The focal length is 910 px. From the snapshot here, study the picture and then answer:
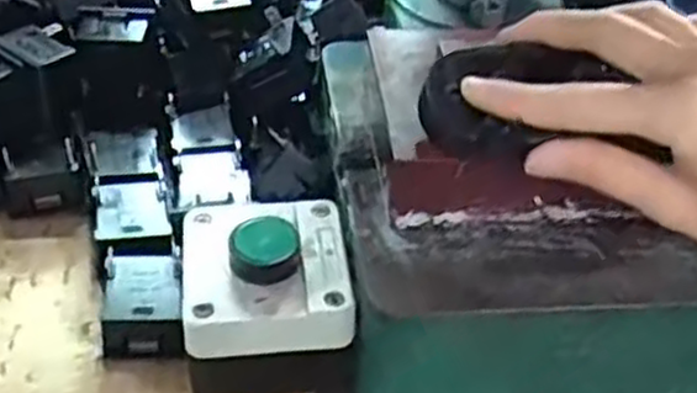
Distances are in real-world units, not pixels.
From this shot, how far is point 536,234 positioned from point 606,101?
74 mm

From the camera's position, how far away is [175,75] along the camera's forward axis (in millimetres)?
483

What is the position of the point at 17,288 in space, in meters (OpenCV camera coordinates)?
(-0.151, 0.042, 0.412)

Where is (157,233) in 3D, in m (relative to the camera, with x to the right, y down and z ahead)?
(-0.087, 0.017, 0.412)

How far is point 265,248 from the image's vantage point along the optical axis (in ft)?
1.181

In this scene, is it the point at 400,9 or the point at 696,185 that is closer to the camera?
the point at 696,185

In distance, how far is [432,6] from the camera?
20.23 inches

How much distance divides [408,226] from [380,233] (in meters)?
0.012

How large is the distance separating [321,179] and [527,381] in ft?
0.431

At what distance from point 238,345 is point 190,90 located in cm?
17.5

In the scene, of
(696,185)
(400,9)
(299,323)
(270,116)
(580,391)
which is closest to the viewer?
(696,185)

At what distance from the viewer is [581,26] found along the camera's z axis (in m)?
0.351

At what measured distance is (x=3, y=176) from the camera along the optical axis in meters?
0.430

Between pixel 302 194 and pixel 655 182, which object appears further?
pixel 302 194

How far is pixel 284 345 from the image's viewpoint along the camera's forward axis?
14.21 inches

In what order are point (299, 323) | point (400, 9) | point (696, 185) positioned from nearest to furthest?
point (696, 185)
point (299, 323)
point (400, 9)

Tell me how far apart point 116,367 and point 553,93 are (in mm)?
212

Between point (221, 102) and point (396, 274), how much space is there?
170 mm

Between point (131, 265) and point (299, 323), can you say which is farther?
point (131, 265)

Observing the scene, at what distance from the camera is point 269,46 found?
1.504 feet

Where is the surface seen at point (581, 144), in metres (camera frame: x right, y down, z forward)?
(0.086, -0.019, 0.340)

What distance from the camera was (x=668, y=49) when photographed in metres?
0.327

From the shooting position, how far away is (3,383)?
375 mm
